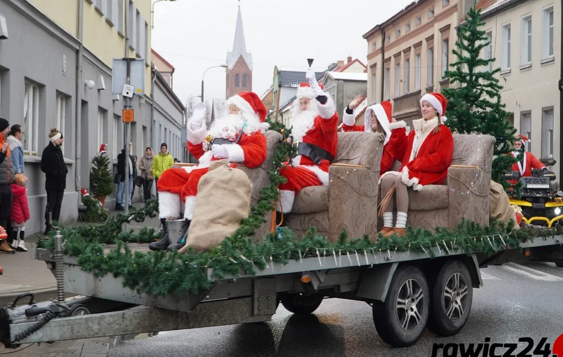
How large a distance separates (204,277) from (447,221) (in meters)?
3.28

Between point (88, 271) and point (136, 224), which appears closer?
point (88, 271)

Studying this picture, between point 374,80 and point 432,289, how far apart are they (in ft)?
144

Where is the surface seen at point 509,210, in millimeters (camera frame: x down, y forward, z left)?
(320, 7807, -2268)

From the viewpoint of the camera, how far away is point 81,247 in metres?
5.03

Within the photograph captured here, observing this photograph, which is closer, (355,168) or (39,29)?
(355,168)

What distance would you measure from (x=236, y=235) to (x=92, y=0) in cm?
1604

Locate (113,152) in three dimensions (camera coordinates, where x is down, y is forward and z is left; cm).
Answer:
(-81, 2426, 525)

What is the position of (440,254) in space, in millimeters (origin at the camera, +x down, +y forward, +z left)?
(632, 6579, -1329)

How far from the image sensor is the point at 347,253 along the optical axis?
578cm

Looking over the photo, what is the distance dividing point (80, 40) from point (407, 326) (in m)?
13.5

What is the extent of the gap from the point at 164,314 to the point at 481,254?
3.66m

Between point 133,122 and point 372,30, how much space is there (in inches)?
963

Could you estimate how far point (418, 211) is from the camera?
7347 millimetres

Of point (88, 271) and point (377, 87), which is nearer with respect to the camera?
point (88, 271)

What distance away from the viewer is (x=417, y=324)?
21.7 ft

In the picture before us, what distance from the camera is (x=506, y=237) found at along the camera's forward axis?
23.9 ft

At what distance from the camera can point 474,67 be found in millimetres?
15498

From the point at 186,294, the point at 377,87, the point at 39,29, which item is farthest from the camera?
the point at 377,87

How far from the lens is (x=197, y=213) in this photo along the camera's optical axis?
5.29 metres

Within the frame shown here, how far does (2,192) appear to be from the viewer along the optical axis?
36.2 ft

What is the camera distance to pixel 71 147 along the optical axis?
17.8 m

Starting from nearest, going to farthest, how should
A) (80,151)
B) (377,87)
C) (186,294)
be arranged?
1. (186,294)
2. (80,151)
3. (377,87)
